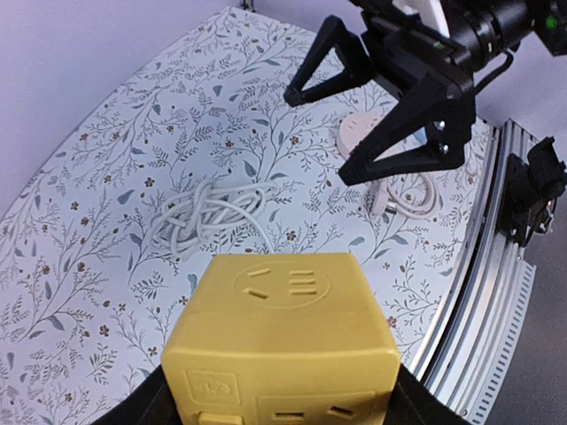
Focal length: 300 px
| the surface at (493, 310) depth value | 37.8 centimeters |
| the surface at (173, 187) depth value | 44.4 centimeters |
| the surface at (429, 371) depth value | 35.2 centimeters |
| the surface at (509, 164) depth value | 48.6 centimeters |
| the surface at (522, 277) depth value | 39.9 centimeters |
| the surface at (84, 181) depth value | 44.3 centimeters |
